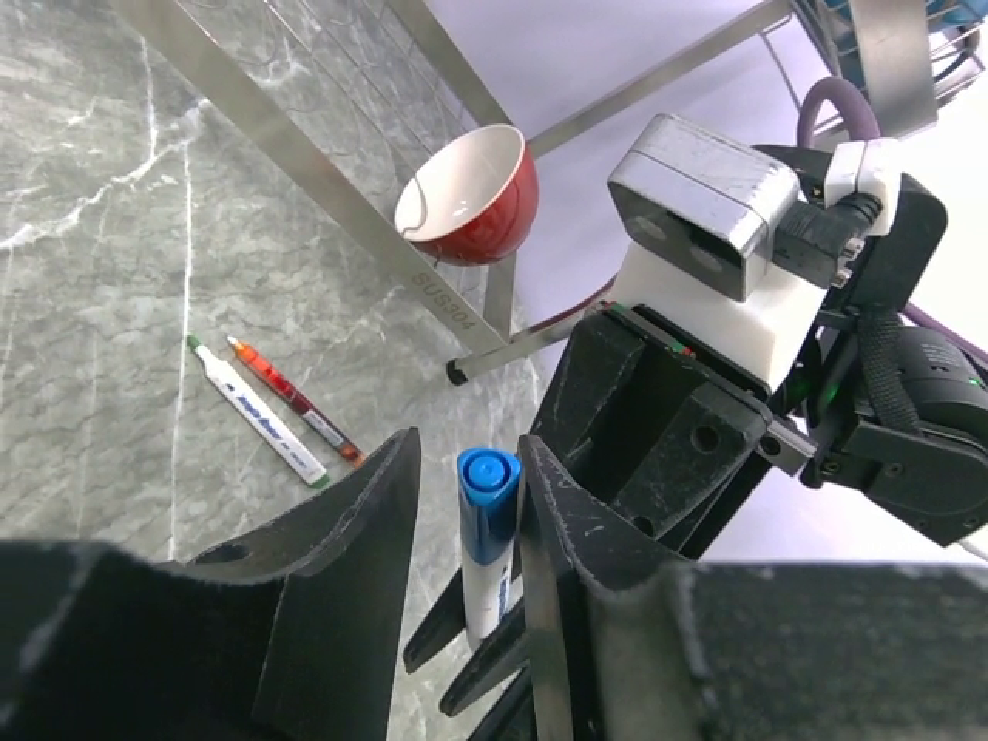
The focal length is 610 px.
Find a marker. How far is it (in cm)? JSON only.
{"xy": [488, 471], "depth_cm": 11.6}
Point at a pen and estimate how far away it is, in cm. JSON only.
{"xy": [249, 355], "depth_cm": 34.0}
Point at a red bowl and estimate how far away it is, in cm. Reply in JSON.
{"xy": [474, 186], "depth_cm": 47.9}
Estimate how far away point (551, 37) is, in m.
0.682
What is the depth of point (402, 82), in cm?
61.2
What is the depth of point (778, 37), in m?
0.574
